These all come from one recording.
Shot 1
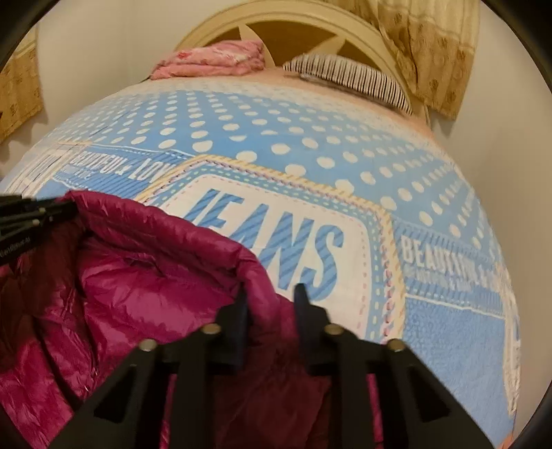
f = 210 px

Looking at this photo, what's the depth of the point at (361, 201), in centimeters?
24.8 cm.
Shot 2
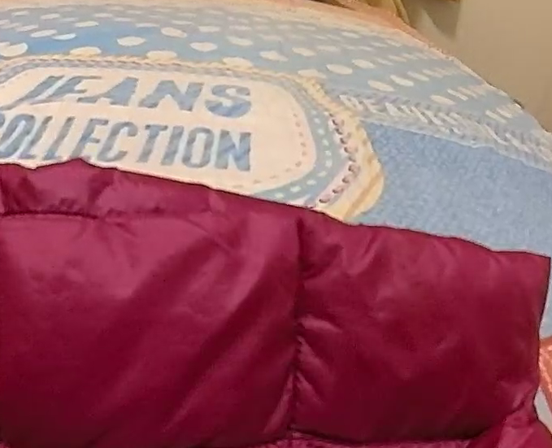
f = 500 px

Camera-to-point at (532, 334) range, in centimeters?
12.5 cm.
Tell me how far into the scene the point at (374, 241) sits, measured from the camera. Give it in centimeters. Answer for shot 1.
20.8 cm.
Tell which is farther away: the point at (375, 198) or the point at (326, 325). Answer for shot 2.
The point at (375, 198).
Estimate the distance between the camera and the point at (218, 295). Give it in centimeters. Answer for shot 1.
13.7 cm.
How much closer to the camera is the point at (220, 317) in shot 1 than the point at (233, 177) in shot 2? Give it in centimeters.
16.9 cm.
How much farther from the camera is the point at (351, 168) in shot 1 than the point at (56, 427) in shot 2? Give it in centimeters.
19.6 cm.
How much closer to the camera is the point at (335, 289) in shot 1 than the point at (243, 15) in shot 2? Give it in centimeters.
54.3 cm.
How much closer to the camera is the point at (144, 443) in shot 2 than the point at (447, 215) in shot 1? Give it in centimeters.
16.2 cm.
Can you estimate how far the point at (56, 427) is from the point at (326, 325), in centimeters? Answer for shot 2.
6.6 cm.
